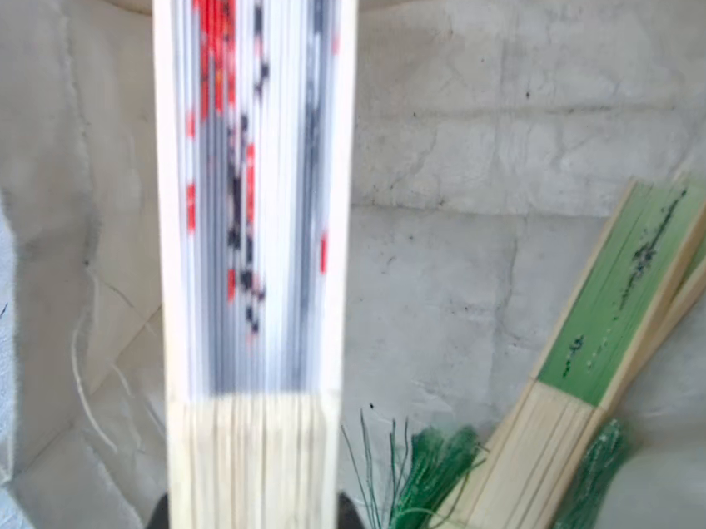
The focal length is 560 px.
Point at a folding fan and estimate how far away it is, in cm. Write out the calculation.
Position in the image: (252, 98)
Edge pixels: (158, 208), (348, 208)
Span in pixels = 348 - 158 = 190 px
True span ~ 2.4 cm
Depth = focal length * true span / span in pixels = 560 * 2.4 / 190 = 7.1 cm
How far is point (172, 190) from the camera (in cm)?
7.0
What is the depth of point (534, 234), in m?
0.29
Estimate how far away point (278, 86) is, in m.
0.07
